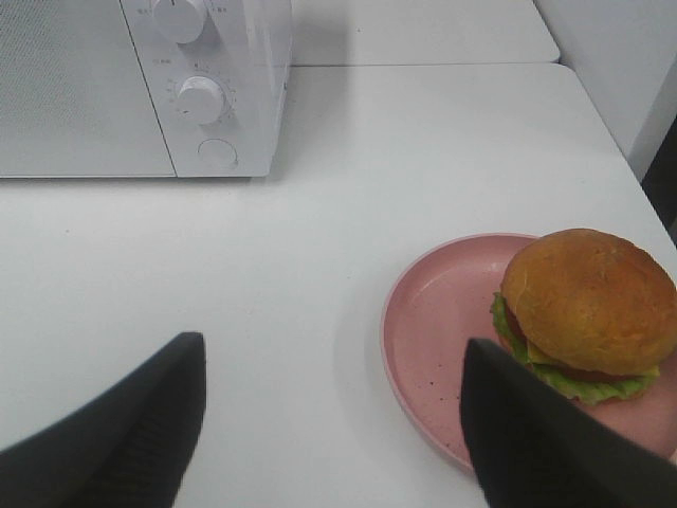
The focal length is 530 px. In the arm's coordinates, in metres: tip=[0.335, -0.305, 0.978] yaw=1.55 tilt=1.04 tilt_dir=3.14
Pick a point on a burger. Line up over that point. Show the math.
Burger: at (587, 301)
Spot straight below the gripper: below the picture
Gap right in the picture ~ 0.148 m
Gap up in the picture ~ 0.113 m
Picture right, in the arm's axes = (cos(yaw), sin(yaw)) = (cos(1.55), sin(1.55)) = (0.021, 1.000)
Picture up, in the arm's axes = (-sin(yaw), cos(yaw)) = (-1.000, 0.021)
Move = gap right * picture right + gap up * picture up = 0.148 * (0.021, 1.000) + 0.113 * (-1.000, 0.021) = (-0.110, 0.150) m
Target = tip + move = (0.335, -0.305) + (-0.110, 0.150) = (0.225, -0.155) m
Distance to move = sqrt((-0.110)**2 + 0.150**2) = 0.186 m
Already lined up (within 0.02 m)? 0.186 >= 0.02, so no
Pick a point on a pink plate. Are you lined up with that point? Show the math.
Pink plate: at (434, 329)
Spot straight below the gripper: below the picture
Gap right in the picture ~ 0.074 m
Gap up in the picture ~ 0.145 m
Picture right, in the arm's axes = (cos(yaw), sin(yaw)) = (cos(1.55), sin(1.55)) = (0.021, 1.000)
Picture up, in the arm's axes = (-sin(yaw), cos(yaw)) = (-1.000, 0.021)
Move = gap right * picture right + gap up * picture up = 0.074 * (0.021, 1.000) + 0.145 * (-1.000, 0.021) = (-0.143, 0.077) m
Target = tip + move = (0.335, -0.305) + (-0.143, 0.077) = (0.192, -0.228) m
Distance to move = sqrt((-0.143)**2 + 0.077**2) = 0.162 m
Lined up (within 0.02 m)? 0.162 >= 0.02, so no
